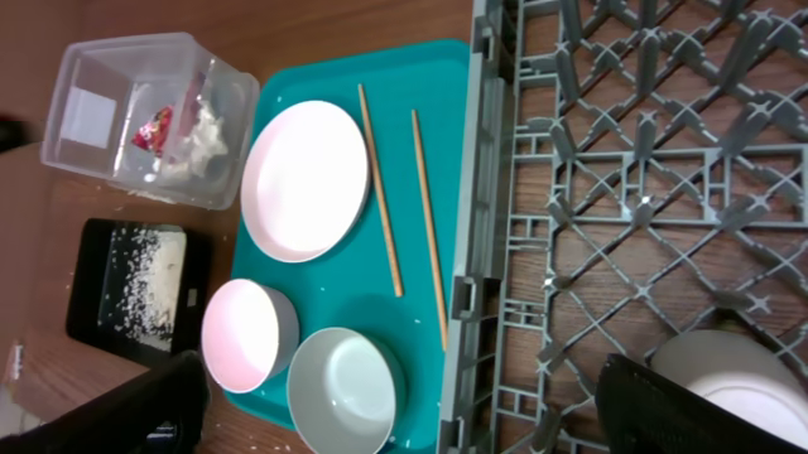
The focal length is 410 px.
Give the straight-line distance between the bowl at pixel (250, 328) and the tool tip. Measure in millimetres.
424 millimetres
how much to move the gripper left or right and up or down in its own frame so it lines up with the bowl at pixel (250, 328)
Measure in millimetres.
left 176 millimetres, down 234 millimetres
